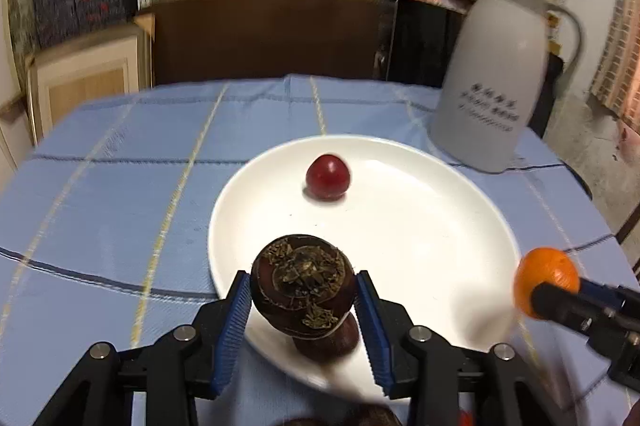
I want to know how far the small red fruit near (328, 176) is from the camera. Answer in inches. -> I'd estimate 9.9in.
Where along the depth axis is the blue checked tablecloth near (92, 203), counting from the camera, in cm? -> About 25.3cm.
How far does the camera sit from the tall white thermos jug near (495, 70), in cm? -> Maybe 26.5cm.
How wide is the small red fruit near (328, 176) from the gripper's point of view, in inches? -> Close to 1.6in.
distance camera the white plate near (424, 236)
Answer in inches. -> It's 9.8in away.
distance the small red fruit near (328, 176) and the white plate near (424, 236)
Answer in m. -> The distance is about 0.104m.
